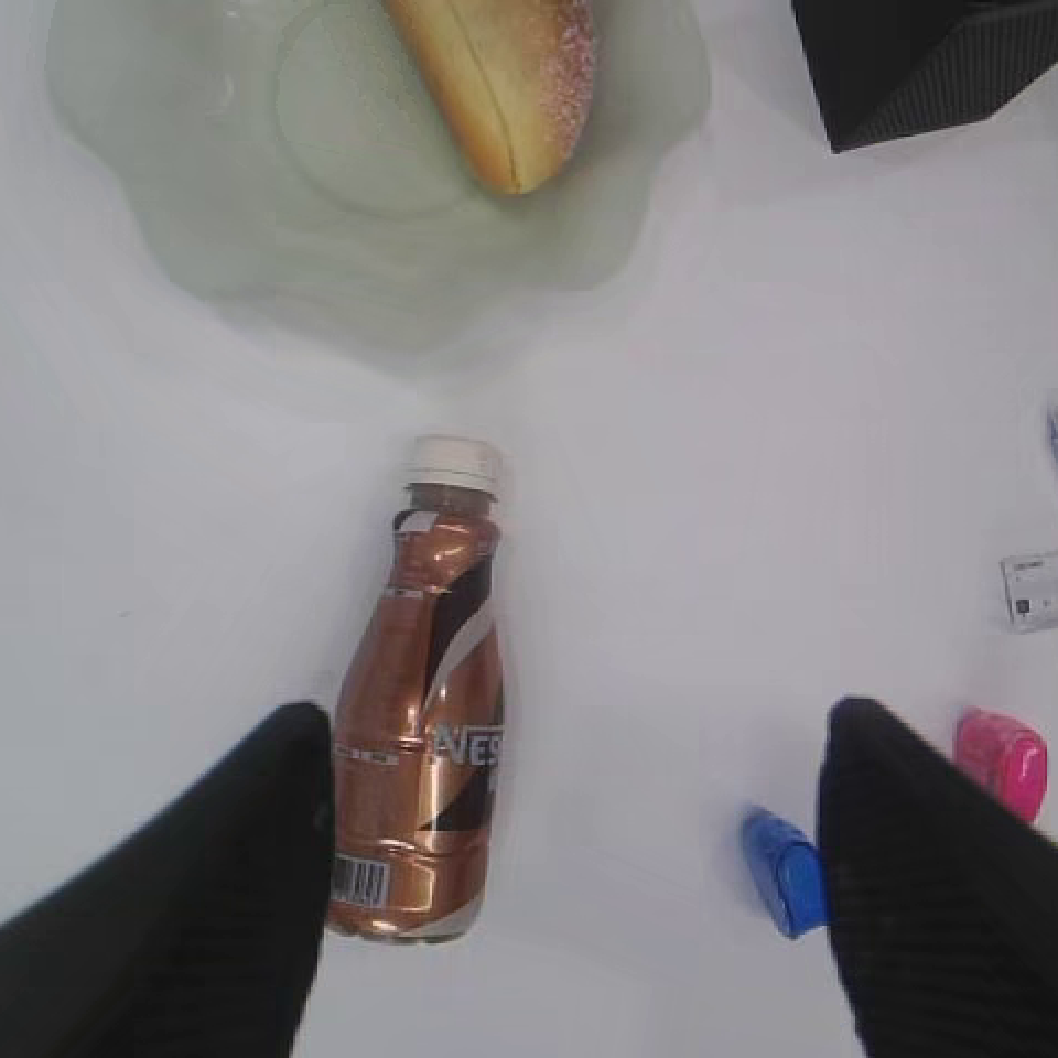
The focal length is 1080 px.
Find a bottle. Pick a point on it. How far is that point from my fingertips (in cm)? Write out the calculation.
Where the fingertips would meet: at (579, 779), depth ≈ 12.0 cm
Bottle: at (417, 748), depth ≈ 34.5 cm
Forward = object depth - fingertip depth = 34.5 - 12.0 = 22.5 cm
Right of the fingertips ≈ -4.7 cm
Down from the fingertips ≈ 4.9 cm
Total distance = √(forward² + right² + down²) = √(22.5² + (-4.7)² + 4.9²) = 23.5 cm
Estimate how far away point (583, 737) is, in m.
0.408
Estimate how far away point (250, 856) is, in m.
0.092
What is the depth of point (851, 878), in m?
0.108
